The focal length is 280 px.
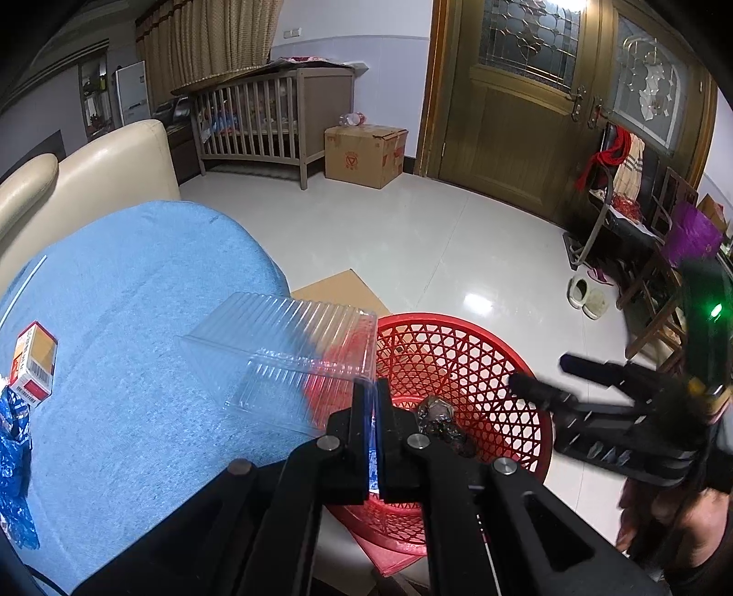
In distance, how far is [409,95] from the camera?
1.573m

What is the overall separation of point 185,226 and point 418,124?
2008 mm

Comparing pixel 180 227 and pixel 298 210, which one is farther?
pixel 298 210

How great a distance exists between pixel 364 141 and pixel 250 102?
2.829 feet

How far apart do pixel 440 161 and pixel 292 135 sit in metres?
1.121

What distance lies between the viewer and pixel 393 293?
1.134m

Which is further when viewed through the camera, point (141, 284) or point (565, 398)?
point (141, 284)

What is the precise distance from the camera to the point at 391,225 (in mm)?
1477

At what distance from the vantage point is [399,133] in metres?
1.684

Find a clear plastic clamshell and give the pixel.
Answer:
(284, 353)

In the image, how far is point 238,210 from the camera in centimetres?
157.1

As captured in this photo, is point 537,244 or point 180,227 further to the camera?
point 537,244

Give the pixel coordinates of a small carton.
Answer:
(35, 365)

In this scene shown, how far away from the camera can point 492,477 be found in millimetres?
63

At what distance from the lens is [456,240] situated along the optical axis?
4.690 feet

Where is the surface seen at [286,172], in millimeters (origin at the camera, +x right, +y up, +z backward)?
(-603, 1067, -1873)

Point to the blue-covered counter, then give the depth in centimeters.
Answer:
(138, 321), 21.5 centimeters

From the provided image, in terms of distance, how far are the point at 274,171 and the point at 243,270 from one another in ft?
6.686

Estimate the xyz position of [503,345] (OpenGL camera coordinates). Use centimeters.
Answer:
(15.1, -3.4, -28.3)

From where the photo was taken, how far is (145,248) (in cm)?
29.6
